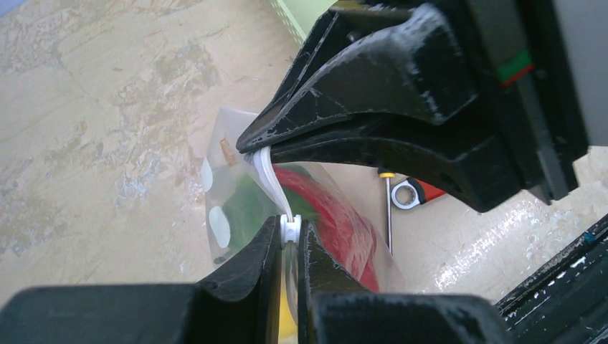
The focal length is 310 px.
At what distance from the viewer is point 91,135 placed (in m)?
0.404

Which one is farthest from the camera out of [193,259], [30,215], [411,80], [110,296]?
[30,215]

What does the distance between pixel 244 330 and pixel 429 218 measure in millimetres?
336

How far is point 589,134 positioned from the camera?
73 mm

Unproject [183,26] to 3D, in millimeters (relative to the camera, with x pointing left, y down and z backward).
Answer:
(171, -202, -423)

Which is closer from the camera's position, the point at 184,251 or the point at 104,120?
the point at 184,251

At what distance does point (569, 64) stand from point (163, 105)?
422 mm

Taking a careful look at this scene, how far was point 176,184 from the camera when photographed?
382 millimetres

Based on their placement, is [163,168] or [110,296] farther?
[163,168]

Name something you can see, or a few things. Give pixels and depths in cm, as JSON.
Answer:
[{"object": "zipper", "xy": [272, 180], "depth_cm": 14.5}]

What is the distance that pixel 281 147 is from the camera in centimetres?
14.0

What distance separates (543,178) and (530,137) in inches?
0.60

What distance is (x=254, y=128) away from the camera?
0.151 m

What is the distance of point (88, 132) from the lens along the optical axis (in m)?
0.405

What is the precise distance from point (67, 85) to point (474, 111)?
51.9 cm

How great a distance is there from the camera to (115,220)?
14.96 inches

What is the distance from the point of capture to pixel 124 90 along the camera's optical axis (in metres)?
0.412

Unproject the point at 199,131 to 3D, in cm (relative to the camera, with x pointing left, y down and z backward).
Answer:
(13.7, -5.3, -39.2)
